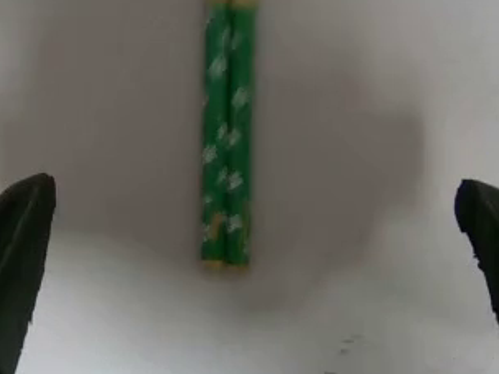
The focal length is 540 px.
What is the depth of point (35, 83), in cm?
14.8
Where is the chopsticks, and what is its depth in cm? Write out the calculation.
Position in the image: (226, 107)
Edge pixels: (204, 88), (253, 90)
Apparent span = √((253 - 204)² + (90 - 88)²) = 49 px
True span ≈ 1.4 cm
Depth = focal length × true span / apparent span = 540 × 1.4 / 49 = 15.4 cm
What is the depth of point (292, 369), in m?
0.165
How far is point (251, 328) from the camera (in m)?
0.163
